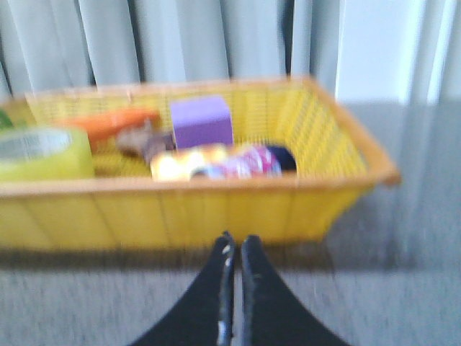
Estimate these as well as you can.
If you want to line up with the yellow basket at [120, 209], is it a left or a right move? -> left
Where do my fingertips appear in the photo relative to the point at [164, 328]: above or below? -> Above.
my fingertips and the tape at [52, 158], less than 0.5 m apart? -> Yes.
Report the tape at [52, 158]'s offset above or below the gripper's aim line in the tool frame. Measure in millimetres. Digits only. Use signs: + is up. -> -31
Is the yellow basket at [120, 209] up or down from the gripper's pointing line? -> down
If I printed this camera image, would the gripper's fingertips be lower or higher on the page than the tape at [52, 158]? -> Lower.
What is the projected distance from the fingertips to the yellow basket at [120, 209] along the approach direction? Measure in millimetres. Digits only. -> 104
